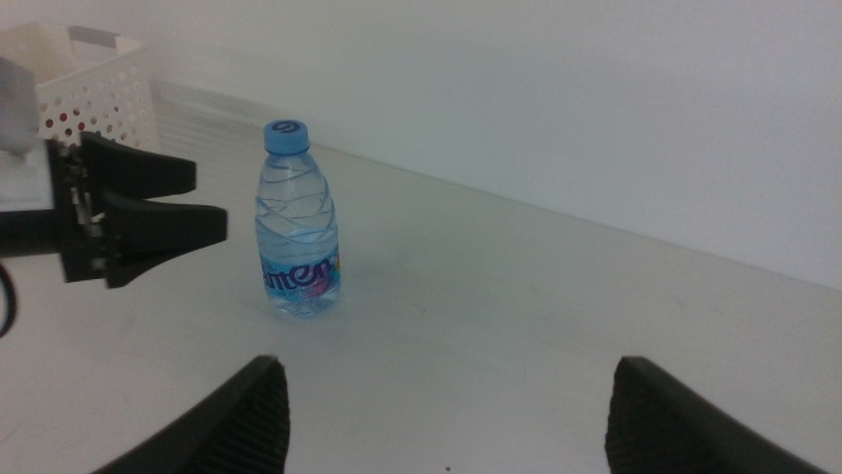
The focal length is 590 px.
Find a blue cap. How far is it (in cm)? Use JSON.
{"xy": [284, 137], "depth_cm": 42.4}
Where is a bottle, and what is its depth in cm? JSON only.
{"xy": [296, 229], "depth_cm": 45.4}
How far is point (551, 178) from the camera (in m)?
0.64
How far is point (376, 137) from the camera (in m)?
0.72
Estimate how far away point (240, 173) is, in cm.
69.8
